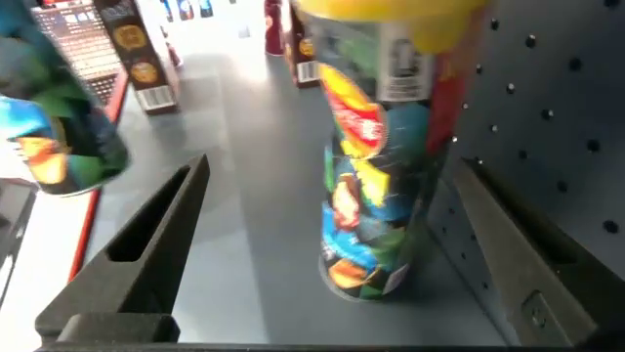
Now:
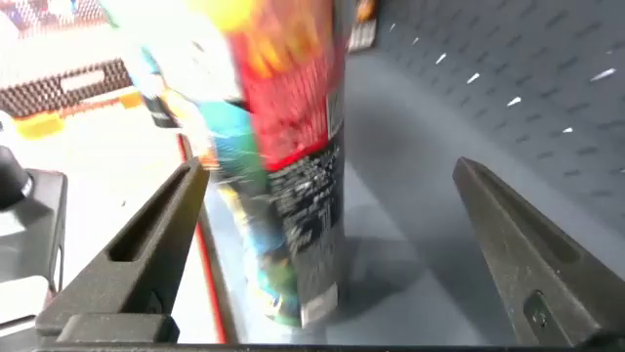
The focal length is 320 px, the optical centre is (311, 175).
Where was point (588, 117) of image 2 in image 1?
hidden
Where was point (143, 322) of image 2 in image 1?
on the gripper
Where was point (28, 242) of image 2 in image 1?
out of view
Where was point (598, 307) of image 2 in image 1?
on the gripper
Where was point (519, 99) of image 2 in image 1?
hidden
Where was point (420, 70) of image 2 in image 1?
hidden
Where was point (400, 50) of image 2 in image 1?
hidden
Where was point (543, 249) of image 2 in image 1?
on the gripper
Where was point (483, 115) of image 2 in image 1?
hidden
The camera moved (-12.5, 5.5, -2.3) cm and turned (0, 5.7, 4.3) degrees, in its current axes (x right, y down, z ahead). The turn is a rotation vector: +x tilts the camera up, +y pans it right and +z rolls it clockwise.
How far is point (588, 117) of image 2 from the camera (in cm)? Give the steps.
Match in image 1: hidden, so can't triangulate
Estimated depth ≈ 25.2 cm
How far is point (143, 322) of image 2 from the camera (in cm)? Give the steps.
Match in image 1: it moves with the camera, so can't triangulate
Estimated depth ≈ 6.1 cm
